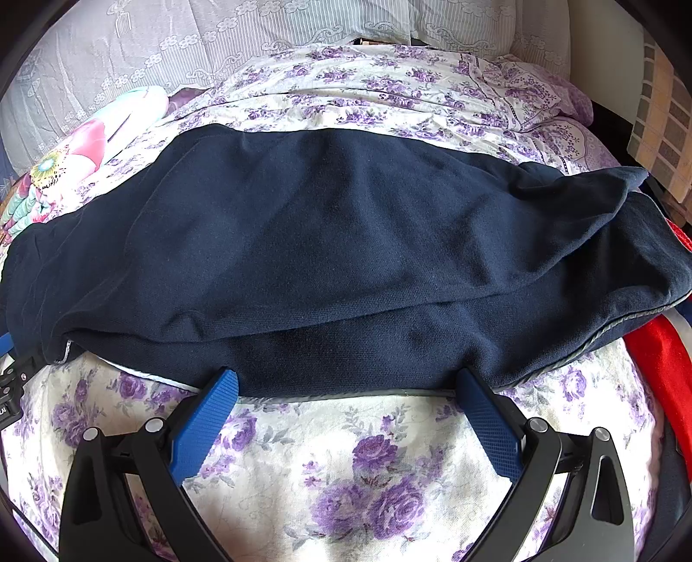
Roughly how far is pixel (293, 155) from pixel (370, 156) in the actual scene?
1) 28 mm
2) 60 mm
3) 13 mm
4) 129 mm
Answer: 2
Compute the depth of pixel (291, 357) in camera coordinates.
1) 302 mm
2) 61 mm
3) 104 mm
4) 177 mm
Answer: 3
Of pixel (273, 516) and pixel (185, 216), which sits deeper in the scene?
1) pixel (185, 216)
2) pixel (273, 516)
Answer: 1
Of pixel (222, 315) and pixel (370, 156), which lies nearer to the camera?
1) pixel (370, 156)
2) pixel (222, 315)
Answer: 2
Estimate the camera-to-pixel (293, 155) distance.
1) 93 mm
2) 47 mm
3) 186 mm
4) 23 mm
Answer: 3
